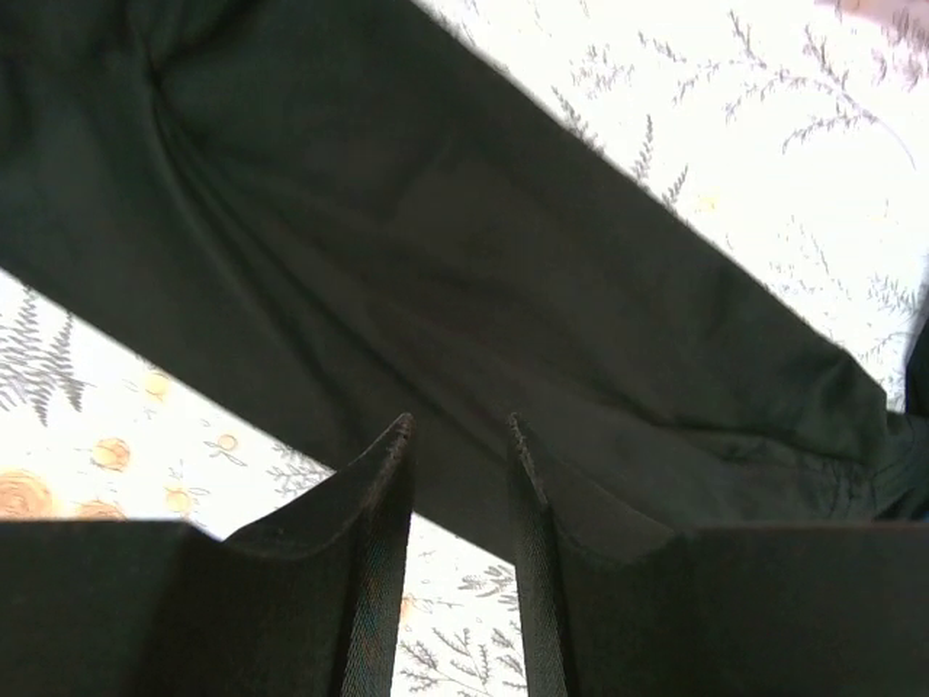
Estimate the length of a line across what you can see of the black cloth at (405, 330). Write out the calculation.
Actual span ≈ 18.5 cm
Opposite edges: (325, 460), (542, 112)
Span in pixels = √((542 − 325)² + (460 − 112)²) = 410 px
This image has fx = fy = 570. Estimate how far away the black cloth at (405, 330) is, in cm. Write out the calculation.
Distance from the camera = focal length × actual span ÷ span in pixels = 570 × 18.5 ÷ 410 = 25.7 cm
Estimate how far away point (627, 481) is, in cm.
27.6
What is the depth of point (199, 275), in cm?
24.8
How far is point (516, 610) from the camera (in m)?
0.30
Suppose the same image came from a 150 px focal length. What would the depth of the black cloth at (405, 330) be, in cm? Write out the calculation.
Distance from the camera = focal length × actual span ÷ span in pixels = 150 × 18.5 ÷ 410 = 6.8 cm
